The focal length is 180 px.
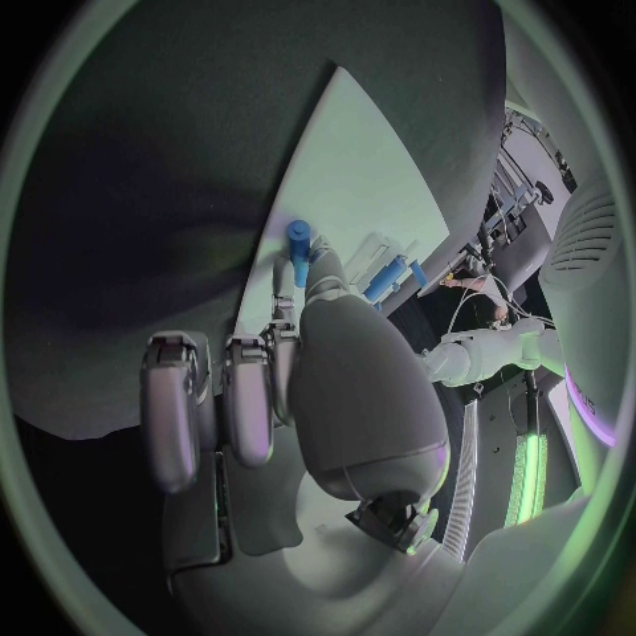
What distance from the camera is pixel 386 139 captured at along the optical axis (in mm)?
83

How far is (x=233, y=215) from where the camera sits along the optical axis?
84mm

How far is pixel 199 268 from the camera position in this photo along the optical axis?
0.10 m

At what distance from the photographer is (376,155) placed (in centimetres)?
9.1

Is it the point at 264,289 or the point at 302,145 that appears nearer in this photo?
the point at 302,145

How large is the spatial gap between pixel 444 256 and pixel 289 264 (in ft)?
1.83

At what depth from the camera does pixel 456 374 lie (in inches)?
13.33

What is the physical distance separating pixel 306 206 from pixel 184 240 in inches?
2.83

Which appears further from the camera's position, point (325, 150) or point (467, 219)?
point (467, 219)

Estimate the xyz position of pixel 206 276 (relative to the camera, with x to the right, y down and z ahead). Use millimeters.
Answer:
(-71, -22, 105)

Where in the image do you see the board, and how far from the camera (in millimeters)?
(359, 174), 99 millimeters

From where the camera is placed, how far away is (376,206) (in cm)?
13.1

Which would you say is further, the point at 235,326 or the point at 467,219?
the point at 467,219

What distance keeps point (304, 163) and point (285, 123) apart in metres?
0.02

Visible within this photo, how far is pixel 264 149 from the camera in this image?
66 millimetres

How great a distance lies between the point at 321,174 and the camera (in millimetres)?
87

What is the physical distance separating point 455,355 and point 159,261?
1.664 ft

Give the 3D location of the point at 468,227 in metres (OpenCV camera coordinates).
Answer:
(0.429, -0.201, 0.360)
